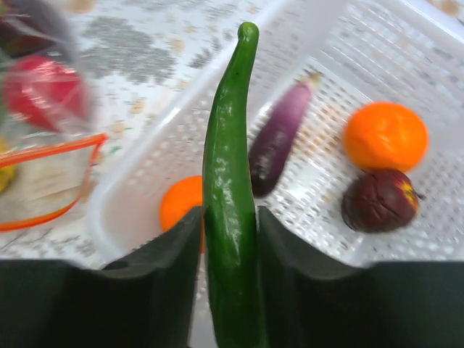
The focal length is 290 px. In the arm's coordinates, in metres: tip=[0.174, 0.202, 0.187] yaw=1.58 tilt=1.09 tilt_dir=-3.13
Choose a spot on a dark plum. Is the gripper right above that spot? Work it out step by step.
Dark plum: pixel (379, 201)
Spot straight below the gripper: (229, 213)
Offset right in the picture ~ 0.135 m
Offset up in the picture ~ 0.021 m
Picture right, in the arm's axes = (cos(yaw), sin(yaw)) = (cos(1.58), sin(1.58)) = (-0.009, 1.000)
Picture up, in the arm's axes = (-sin(yaw), cos(yaw)) = (-1.000, -0.009)
Move = offset right * picture right + offset up * picture up = 0.135 * (-0.009, 1.000) + 0.021 * (-1.000, -0.009) = (-0.022, 0.135) m
Goal = tip + move = (0.174, 0.202) + (-0.022, 0.135) = (0.152, 0.337) m
Length of the move = sqrt((-0.022)**2 + 0.135**2) = 0.137 m
Lined up (within 0.02 m)? 0.137 >= 0.02, so no
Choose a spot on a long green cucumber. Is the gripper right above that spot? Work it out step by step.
Long green cucumber: pixel (230, 181)
Spot straight below the gripper: (229, 213)
Offset right in the picture ~ 0.001 m
Offset up in the picture ~ 0.015 m
Picture right, in the arm's axes = (cos(yaw), sin(yaw)) = (cos(1.58), sin(1.58)) = (-0.009, 1.000)
Picture up, in the arm's axes = (-sin(yaw), cos(yaw)) = (-1.000, -0.009)
Move = offset right * picture right + offset up * picture up = 0.001 * (-0.009, 1.000) + 0.015 * (-1.000, -0.009) = (-0.015, 0.001) m
Goal = tip + move = (0.174, 0.202) + (-0.015, 0.001) = (0.159, 0.203) m
Length of the move = sqrt((-0.015)**2 + 0.001**2) = 0.015 m
Lined up (within 0.02 m)? 0.015 < 0.02, so yes
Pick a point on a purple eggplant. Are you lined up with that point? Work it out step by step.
Purple eggplant: pixel (280, 141)
Spot straight below the gripper: (229, 213)
Offset right in the picture ~ 0.050 m
Offset up in the picture ~ 0.084 m
Picture right, in the arm's axes = (cos(yaw), sin(yaw)) = (cos(1.58), sin(1.58)) = (-0.009, 1.000)
Picture up, in the arm's axes = (-sin(yaw), cos(yaw)) = (-1.000, -0.009)
Move = offset right * picture right + offset up * picture up = 0.050 * (-0.009, 1.000) + 0.084 * (-1.000, -0.009) = (-0.084, 0.049) m
Goal = tip + move = (0.174, 0.202) + (-0.084, 0.049) = (0.090, 0.251) m
Length of the move = sqrt((-0.084)**2 + 0.049**2) = 0.097 m
Lined up (within 0.02 m)? 0.097 >= 0.02, so no
